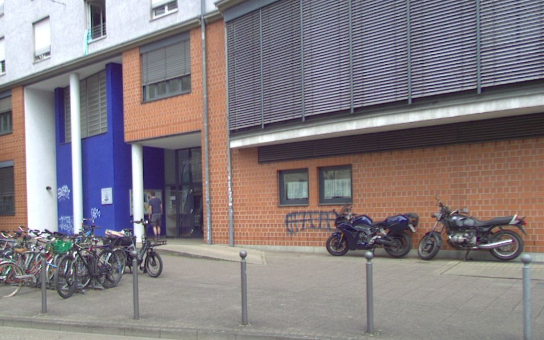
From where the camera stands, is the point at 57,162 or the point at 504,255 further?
the point at 57,162

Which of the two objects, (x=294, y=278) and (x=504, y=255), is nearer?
(x=294, y=278)

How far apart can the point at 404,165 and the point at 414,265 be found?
284 cm

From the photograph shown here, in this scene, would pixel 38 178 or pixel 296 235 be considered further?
pixel 38 178

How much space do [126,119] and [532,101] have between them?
12570 millimetres

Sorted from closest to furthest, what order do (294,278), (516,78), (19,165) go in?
(294,278), (516,78), (19,165)

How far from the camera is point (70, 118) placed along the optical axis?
67.9ft

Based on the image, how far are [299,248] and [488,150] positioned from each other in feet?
17.0

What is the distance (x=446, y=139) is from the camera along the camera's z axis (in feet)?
42.9

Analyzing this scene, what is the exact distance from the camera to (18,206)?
73.0 feet

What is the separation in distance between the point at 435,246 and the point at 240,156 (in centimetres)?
619

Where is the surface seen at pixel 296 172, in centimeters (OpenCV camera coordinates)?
(64, 7, 1519)

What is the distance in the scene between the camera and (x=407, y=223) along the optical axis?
41.0 feet

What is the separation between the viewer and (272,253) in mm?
14822

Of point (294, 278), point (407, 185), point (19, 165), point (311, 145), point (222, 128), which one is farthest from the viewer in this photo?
point (19, 165)

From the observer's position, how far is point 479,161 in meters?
12.7

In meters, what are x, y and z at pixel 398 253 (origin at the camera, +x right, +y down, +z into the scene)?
(2.90, 1.92, 12.84)

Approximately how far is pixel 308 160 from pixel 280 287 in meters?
6.20

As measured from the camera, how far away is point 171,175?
21735 mm

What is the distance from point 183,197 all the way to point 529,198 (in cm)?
1260

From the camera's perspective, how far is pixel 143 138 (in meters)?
18.2

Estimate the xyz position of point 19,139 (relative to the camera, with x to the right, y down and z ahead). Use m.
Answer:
(-11.46, -1.44, 22.35)

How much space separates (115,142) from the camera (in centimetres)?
1975
